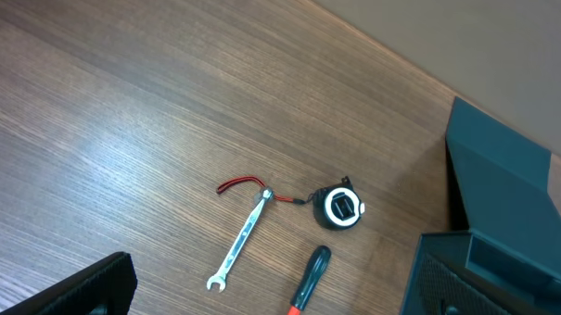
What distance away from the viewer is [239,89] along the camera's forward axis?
0.40m

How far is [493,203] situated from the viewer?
39.0 cm

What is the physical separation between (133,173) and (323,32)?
0.34 m

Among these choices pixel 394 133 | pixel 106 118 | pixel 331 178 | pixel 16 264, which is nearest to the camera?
pixel 16 264

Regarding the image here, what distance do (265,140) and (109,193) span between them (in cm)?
19.0

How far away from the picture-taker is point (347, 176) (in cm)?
40.3

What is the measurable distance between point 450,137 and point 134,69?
1.519 ft

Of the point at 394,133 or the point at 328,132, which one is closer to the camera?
the point at 328,132

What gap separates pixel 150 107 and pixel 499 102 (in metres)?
0.53

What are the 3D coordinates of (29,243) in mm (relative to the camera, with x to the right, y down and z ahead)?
(-253, 86, 297)

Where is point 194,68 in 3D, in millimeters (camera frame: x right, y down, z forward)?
(-113, -117, 394)

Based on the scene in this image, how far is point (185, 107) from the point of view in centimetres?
37.6

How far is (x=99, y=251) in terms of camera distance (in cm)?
31.0

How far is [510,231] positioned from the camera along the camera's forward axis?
365mm

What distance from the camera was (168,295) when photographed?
315 millimetres

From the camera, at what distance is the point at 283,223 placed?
1.207 feet

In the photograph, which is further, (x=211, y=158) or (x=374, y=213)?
(x=374, y=213)

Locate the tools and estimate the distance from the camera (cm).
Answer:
(307, 282), 34.4 cm
